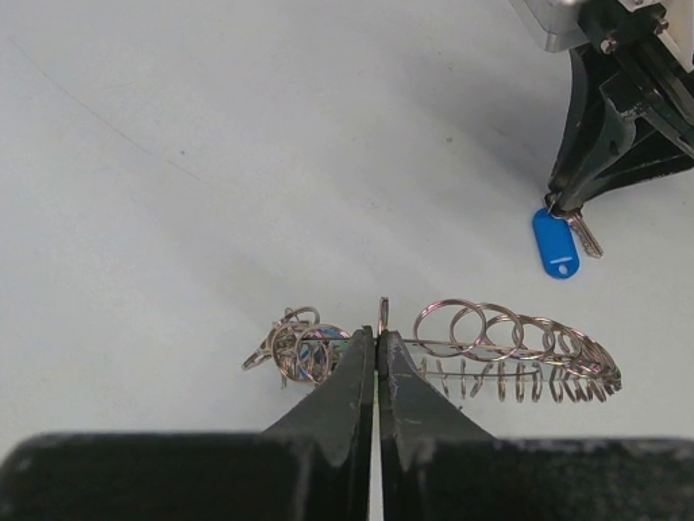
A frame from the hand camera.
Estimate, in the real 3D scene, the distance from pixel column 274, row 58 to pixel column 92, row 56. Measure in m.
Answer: 0.157 m
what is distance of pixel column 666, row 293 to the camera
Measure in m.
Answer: 0.309 m
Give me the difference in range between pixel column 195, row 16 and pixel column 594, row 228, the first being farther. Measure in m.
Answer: 0.119 m
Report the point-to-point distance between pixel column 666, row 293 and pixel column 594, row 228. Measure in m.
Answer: 0.058 m
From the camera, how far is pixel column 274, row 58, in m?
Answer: 0.424 m
